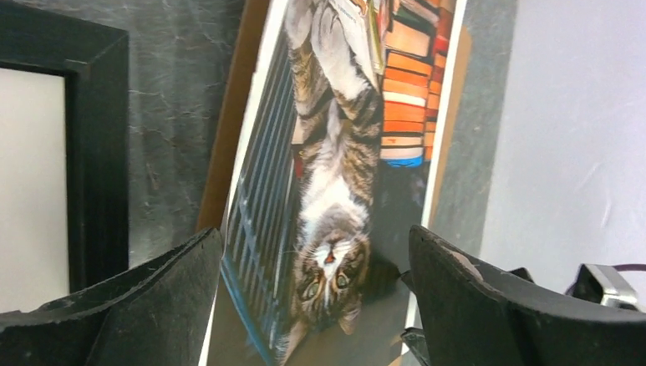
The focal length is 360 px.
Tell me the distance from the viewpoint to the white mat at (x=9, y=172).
Approximately 10.1 cm.
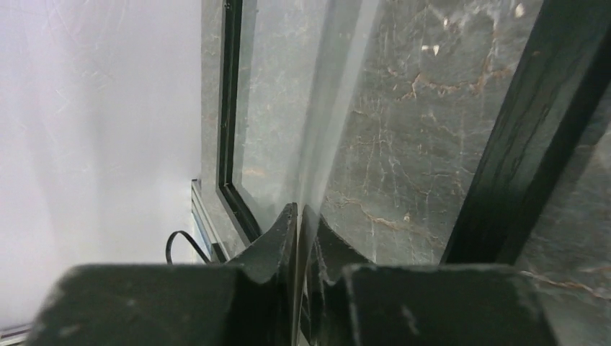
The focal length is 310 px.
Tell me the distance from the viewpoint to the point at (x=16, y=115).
Approximately 48.3 cm.
